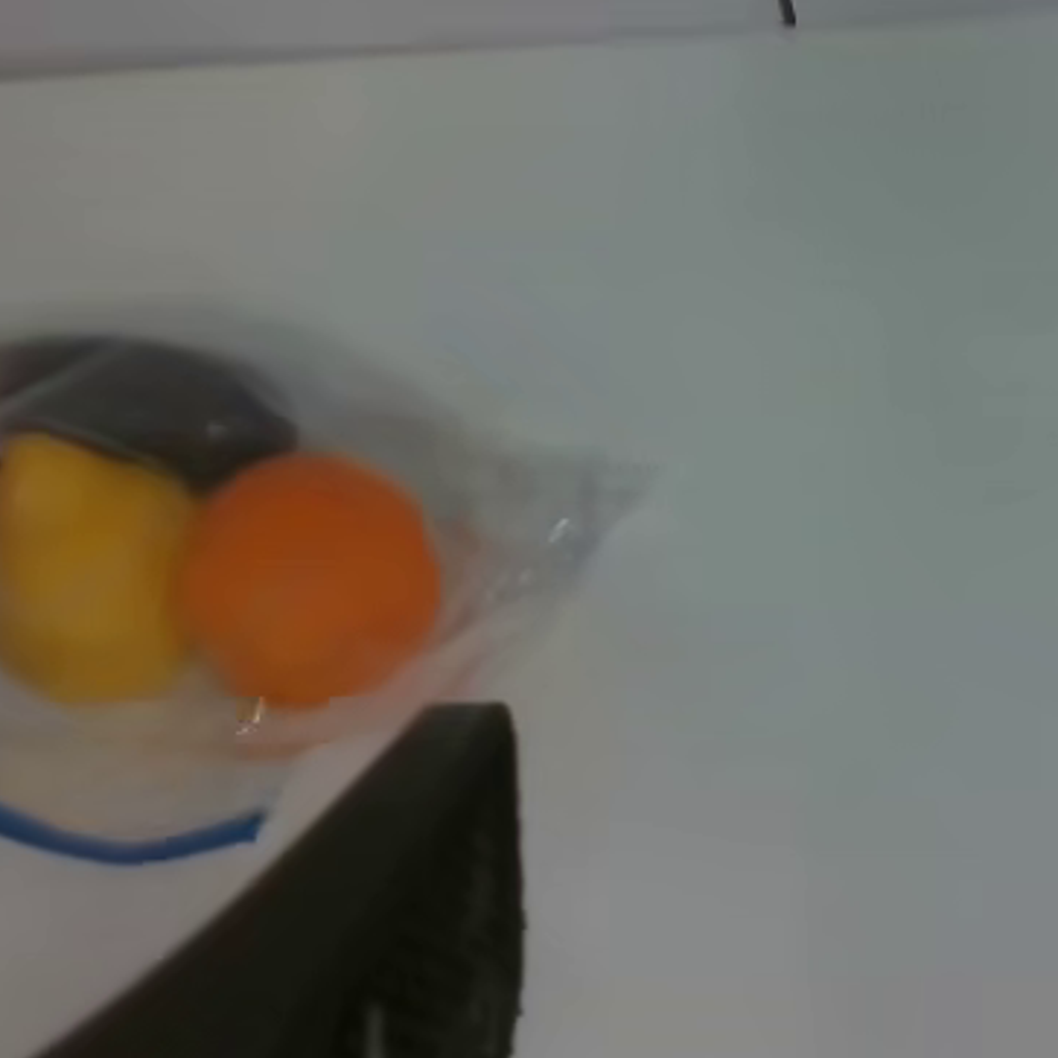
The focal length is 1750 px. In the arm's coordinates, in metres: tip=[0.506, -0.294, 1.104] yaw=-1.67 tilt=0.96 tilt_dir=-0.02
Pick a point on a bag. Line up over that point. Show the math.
Bag: pixel (185, 543)
Where the gripper would land: below the picture
Error right in the picture ≈ -0.222 m
Error up in the picture ≈ 0.201 m
Picture right, in the arm's axes = (cos(yaw), sin(yaw)) = (cos(-1.67), sin(-1.67)) = (-0.099, -0.995)
Picture up, in the arm's axes = (-sin(yaw), cos(yaw)) = (0.995, -0.099)
Move = error right · picture right + error up · picture up = -0.222 · (-0.099, -0.995) + 0.201 · (0.995, -0.099) = (0.222, 0.201) m
New position = tip + move = (0.506, -0.294) + (0.222, 0.201) = (0.728, -0.093) m
Length of the move = √(0.222² + 0.201²) = 0.299 m
Already lined up (within 0.02 m)? 0.299 ≥ 0.02, so no
